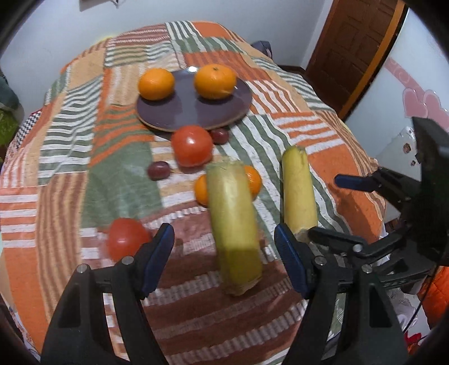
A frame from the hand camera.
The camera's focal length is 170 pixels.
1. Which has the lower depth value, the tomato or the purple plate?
The tomato.
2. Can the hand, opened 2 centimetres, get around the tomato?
No.
